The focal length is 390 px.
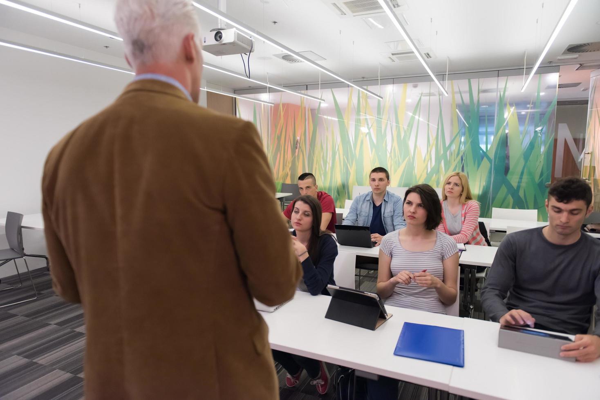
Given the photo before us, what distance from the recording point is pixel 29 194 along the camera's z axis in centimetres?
568

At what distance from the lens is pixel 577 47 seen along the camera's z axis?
225 inches

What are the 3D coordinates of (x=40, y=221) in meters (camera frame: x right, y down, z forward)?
(-3.30, 0.27, 4.92)

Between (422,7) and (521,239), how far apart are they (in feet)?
11.1

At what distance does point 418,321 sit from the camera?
1.90m

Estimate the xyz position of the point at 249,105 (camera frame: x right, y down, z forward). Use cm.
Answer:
(-125, -233, 959)

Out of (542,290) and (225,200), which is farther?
(542,290)

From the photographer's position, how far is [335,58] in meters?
6.66

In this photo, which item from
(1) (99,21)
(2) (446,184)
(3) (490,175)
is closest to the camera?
(2) (446,184)

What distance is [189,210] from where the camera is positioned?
2.24 feet

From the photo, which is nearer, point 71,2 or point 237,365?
point 237,365

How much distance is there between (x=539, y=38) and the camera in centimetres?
536

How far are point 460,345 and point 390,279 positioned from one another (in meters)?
0.71

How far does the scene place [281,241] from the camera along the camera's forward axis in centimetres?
73

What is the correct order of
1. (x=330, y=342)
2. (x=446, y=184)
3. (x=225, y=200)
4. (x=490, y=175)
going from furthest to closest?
(x=490, y=175)
(x=446, y=184)
(x=330, y=342)
(x=225, y=200)

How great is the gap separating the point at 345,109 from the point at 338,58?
77.2 inches

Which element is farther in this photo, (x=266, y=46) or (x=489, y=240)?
(x=266, y=46)

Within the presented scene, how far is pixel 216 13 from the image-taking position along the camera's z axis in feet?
9.66

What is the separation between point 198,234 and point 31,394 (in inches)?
113

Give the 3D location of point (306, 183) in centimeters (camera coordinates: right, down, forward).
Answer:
(8, -20, 447)

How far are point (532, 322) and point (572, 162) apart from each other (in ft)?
20.8

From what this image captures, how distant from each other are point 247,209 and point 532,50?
6778 millimetres

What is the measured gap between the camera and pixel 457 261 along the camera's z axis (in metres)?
2.37
